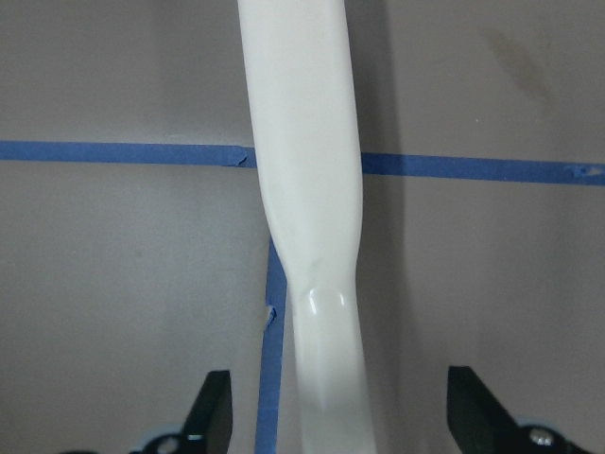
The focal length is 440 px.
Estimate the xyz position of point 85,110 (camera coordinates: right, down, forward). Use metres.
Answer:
(-0.110, -0.059, 0.221)

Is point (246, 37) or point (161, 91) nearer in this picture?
point (246, 37)

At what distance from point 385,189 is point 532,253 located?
0.237 ft

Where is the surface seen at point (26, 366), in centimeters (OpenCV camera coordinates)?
(-14.0, 7.1, 22.1)

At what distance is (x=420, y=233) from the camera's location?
0.204 m

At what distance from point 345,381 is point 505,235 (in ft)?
0.329

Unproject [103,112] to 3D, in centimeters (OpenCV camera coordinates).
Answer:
(-10.1, -5.8, 22.0)

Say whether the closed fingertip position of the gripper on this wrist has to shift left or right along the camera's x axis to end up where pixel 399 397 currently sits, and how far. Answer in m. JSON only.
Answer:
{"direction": "right", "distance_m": 0.032}

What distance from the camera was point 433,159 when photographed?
203mm

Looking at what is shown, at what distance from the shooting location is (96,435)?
8.48 inches

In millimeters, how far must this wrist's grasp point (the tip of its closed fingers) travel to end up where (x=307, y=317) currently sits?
27

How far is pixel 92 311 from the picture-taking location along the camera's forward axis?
0.218 meters

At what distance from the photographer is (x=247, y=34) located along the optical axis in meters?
0.160

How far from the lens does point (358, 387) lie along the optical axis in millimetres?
167

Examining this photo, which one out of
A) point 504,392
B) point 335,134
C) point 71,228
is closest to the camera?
point 335,134

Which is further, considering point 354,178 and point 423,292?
point 423,292

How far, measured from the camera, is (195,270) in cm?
21.3

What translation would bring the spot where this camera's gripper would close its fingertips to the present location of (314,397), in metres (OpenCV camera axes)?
(-0.008, 0.006, 0.003)

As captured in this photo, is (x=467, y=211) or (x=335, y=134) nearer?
(x=335, y=134)

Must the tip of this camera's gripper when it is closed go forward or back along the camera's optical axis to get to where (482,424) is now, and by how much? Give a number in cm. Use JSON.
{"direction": "back", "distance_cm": 4.1}

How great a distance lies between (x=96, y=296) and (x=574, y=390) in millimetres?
228

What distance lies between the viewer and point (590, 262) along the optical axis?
0.645 ft

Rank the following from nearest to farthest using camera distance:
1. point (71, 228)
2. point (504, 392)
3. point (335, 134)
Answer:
point (335, 134) < point (504, 392) < point (71, 228)

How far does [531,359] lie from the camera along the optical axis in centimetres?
19.7

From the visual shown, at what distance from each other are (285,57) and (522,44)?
0.118 metres

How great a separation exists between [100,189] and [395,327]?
159 mm

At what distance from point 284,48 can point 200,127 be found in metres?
0.074
